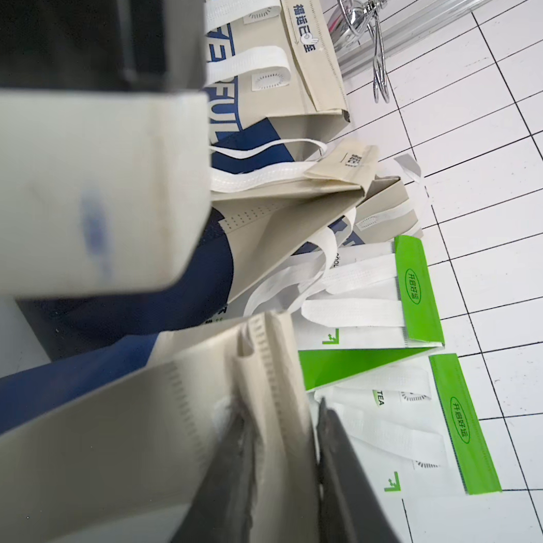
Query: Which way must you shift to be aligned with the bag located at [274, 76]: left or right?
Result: left
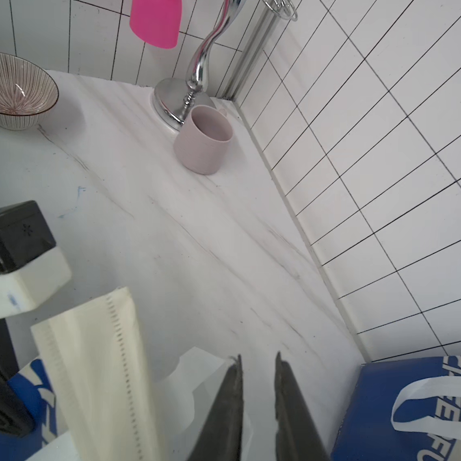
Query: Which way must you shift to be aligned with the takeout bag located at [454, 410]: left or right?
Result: right
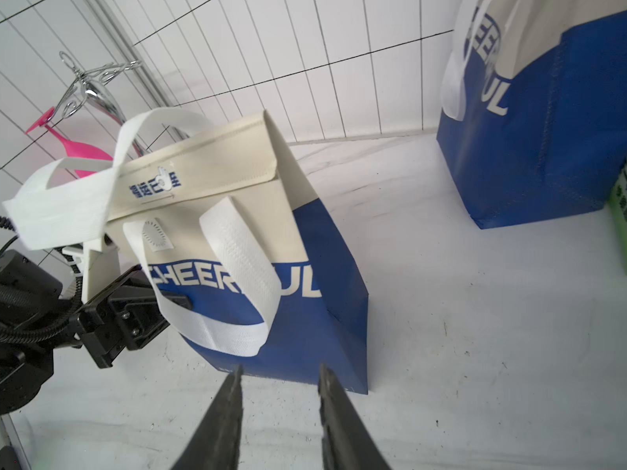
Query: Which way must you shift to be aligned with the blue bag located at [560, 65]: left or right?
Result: right
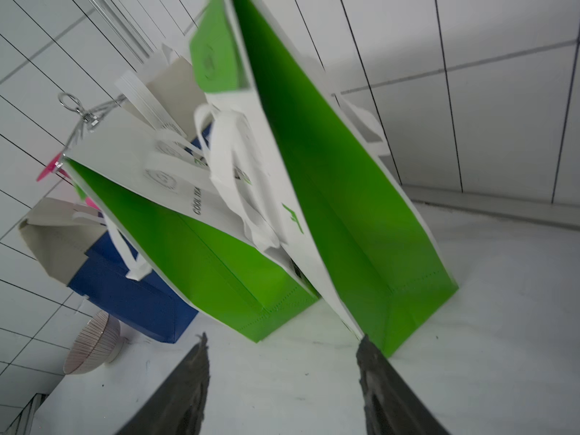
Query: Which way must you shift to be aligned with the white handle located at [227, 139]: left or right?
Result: left
